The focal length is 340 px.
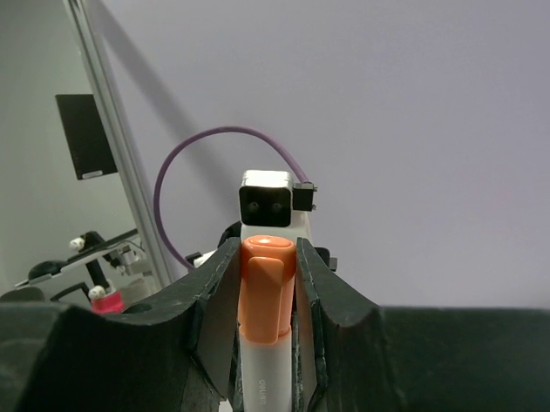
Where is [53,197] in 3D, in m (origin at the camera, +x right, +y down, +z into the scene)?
(-1.579, -0.062, 2.447)

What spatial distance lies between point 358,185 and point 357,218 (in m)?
0.070

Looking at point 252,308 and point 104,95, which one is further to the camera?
point 104,95

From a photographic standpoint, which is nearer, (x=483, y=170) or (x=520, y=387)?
(x=520, y=387)

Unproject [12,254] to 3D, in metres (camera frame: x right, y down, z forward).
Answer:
(-1.985, 0.370, 2.601)

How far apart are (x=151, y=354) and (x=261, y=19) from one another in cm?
73.6

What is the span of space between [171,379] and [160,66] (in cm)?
76.7

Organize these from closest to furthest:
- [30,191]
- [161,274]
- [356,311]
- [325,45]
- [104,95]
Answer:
1. [356,311]
2. [325,45]
3. [104,95]
4. [161,274]
5. [30,191]

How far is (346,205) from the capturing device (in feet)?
2.360

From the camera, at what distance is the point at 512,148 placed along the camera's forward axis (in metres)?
0.666

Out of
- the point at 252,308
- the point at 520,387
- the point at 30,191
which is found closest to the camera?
the point at 520,387

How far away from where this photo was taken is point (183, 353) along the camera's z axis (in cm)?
6.3

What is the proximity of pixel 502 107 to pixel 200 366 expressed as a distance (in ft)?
2.541

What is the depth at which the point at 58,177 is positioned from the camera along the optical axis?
7.908ft

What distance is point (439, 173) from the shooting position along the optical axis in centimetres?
68.8

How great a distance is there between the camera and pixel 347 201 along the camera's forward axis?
71.8 centimetres

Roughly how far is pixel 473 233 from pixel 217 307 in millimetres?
749

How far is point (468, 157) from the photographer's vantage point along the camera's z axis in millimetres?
677

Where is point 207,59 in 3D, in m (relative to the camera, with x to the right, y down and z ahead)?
(-0.140, -0.302, 0.703)

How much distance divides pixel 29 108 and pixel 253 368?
2856 mm

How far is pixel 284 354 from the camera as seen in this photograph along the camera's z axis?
0.167m

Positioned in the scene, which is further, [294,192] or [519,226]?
[519,226]

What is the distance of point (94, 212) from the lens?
7.912 feet
